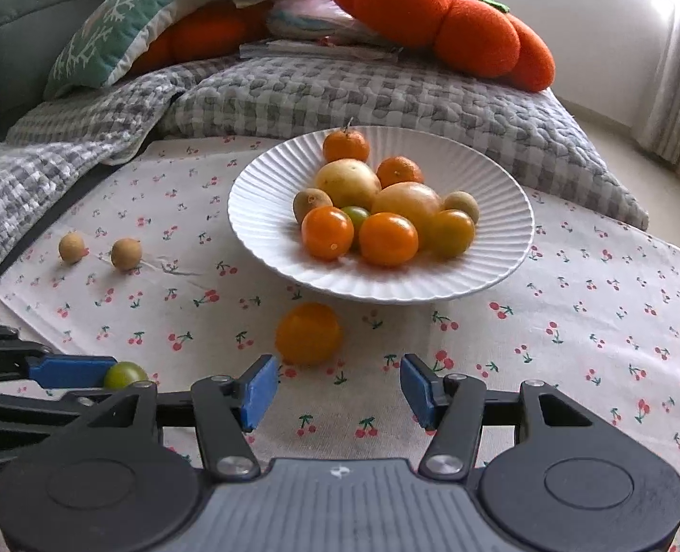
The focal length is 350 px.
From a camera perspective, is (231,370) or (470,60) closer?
(231,370)

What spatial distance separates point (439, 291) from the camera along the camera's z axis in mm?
172

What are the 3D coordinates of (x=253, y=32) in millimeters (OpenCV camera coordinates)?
(-163, -464, 543)

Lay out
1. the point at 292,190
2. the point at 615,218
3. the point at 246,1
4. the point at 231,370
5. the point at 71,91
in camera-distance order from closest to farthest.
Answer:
the point at 231,370 → the point at 292,190 → the point at 615,218 → the point at 246,1 → the point at 71,91

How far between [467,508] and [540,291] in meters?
0.230

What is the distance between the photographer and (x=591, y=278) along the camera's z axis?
24.4cm

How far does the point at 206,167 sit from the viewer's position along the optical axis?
344 mm

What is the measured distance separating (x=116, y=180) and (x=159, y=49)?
31.3 centimetres

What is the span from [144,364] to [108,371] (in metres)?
0.032

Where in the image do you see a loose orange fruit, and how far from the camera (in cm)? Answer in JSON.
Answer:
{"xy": [308, 335], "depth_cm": 18.1}

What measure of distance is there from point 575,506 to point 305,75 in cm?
44.2

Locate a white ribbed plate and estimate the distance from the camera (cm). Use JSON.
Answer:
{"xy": [256, 223], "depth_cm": 22.3}

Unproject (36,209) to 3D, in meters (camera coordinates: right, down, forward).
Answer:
(-0.318, -0.072, 0.265)

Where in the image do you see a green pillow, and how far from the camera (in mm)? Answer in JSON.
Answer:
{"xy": [118, 32], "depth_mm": 365}

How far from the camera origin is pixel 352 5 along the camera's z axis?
1.347ft

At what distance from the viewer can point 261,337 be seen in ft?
0.675

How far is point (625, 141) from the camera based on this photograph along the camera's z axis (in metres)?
1.569

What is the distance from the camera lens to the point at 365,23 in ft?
1.285

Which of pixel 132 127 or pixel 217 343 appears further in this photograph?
pixel 132 127

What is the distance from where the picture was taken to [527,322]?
0.214 meters
